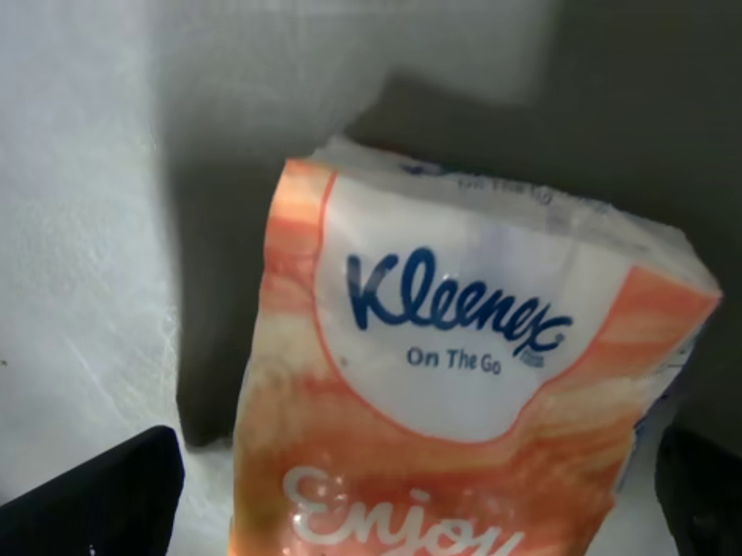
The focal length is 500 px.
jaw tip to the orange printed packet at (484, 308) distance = 0.045 metres.
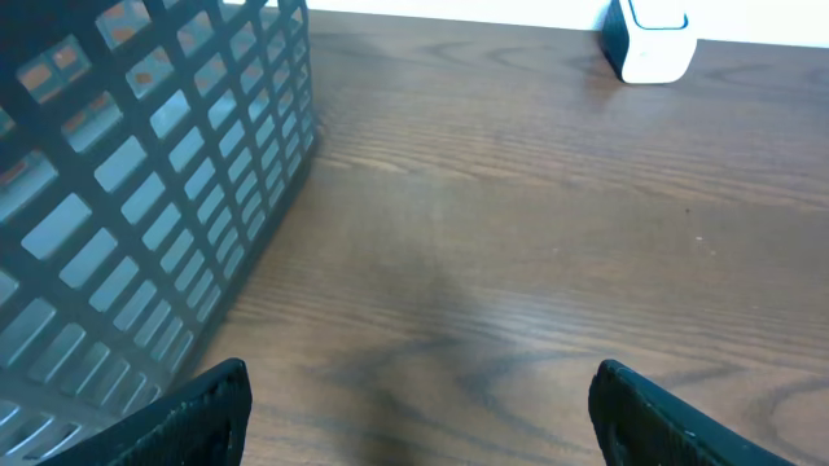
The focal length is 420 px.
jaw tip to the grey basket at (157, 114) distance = 0.183 metres.
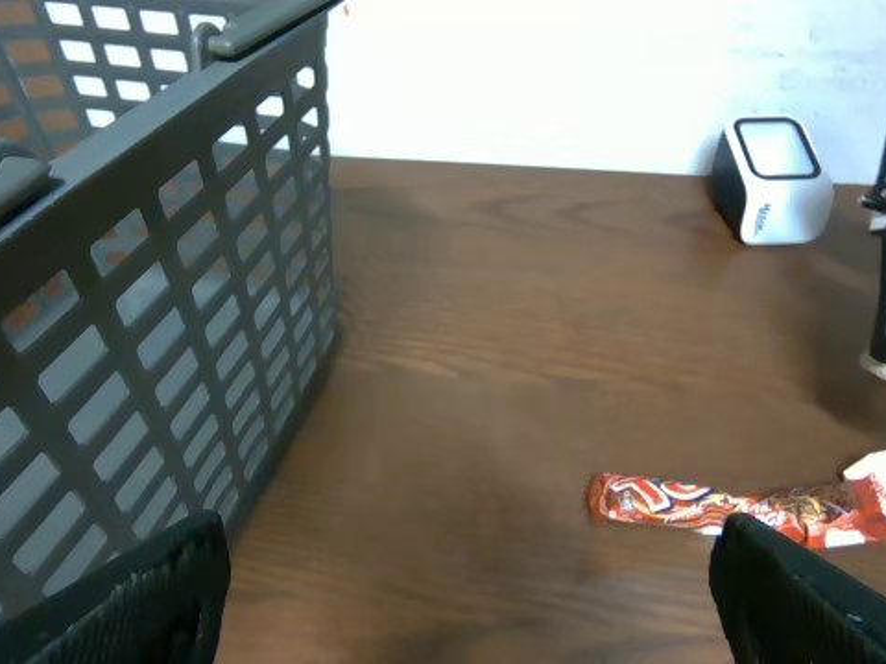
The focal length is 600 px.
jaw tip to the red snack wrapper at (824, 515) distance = 0.344 metres.
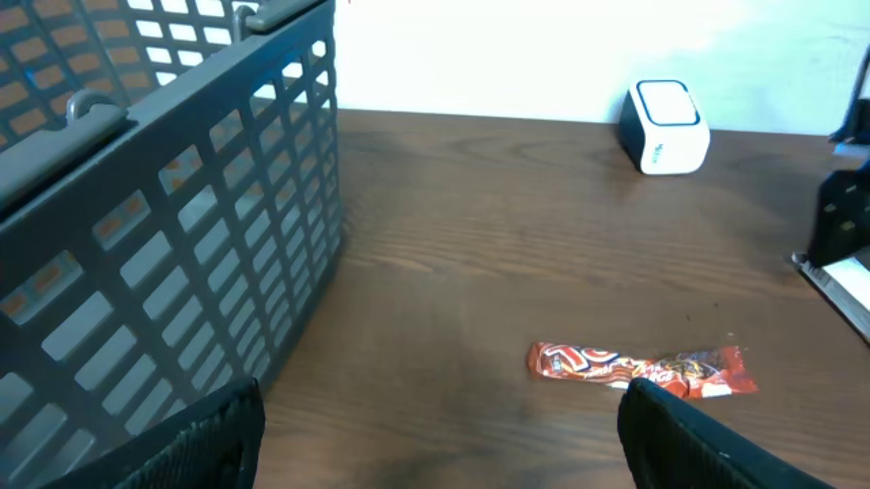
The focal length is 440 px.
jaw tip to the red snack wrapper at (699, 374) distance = 0.374 metres.
